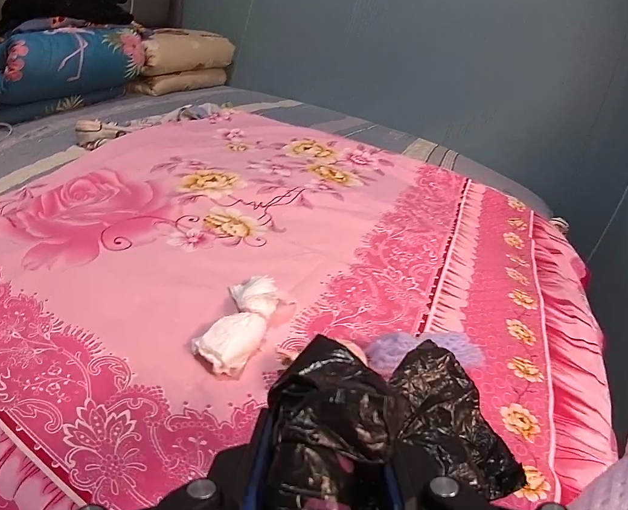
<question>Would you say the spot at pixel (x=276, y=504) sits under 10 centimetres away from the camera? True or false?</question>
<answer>True</answer>
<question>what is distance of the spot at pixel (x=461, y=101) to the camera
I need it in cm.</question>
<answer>149.7</answer>
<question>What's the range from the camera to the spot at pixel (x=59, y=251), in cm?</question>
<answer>40.6</answer>
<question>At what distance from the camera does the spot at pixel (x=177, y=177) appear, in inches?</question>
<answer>25.9</answer>
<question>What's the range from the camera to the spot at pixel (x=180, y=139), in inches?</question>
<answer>32.9</answer>
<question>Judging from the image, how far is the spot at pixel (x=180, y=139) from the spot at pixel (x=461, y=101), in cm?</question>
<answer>124.8</answer>
